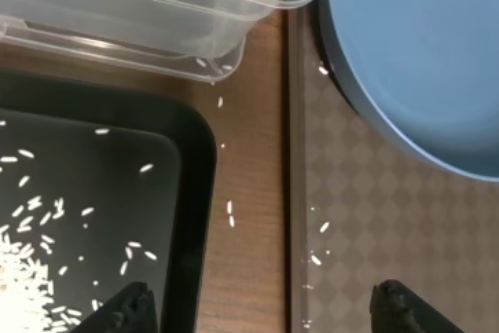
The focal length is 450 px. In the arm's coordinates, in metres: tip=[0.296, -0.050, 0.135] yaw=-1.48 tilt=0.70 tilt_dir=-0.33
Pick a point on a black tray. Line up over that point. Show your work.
Black tray: at (151, 205)
Going straight down, the gripper lands at: (165, 258)
Gap right in the image ≈ -0.009 m
Gap up in the image ≈ 0.027 m
Image right, in the arm's axes = (cos(yaw), sin(yaw)) = (cos(-1.48), sin(-1.48)) = (0.091, -0.996)
Image up, in the arm's axes = (-sin(yaw), cos(yaw)) = (0.996, 0.091)
Move = gap right · image right + gap up · image up = -0.009 · (0.091, -0.996) + 0.027 · (0.996, 0.091) = (0.026, 0.011) m
Goal = tip + move = (0.296, -0.050) + (0.026, 0.011) = (0.322, -0.039) m
Distance to move = √(0.026² + 0.011²) = 0.028 m
Lined up already (within 0.02 m)? 0.028 ≥ 0.02, so no
